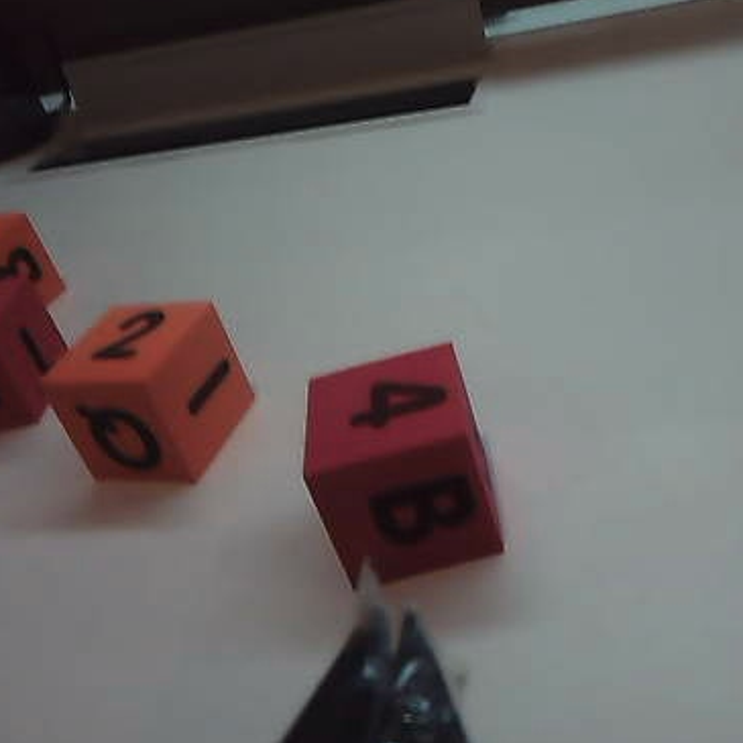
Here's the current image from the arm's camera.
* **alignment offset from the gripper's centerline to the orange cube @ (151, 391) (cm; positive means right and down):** [-11.7, 13.6]
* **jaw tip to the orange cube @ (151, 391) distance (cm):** 27.5
